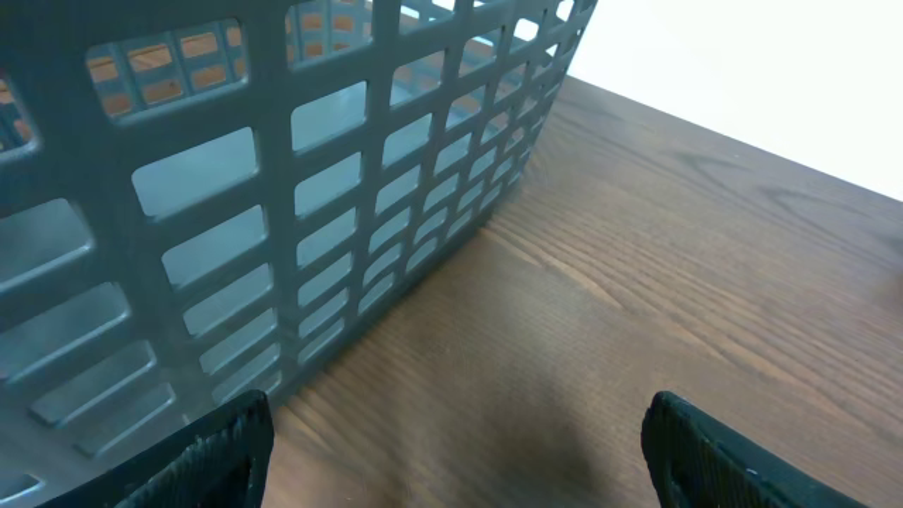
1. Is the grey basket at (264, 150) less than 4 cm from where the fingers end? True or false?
false
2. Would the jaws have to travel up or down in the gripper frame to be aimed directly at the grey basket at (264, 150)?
up
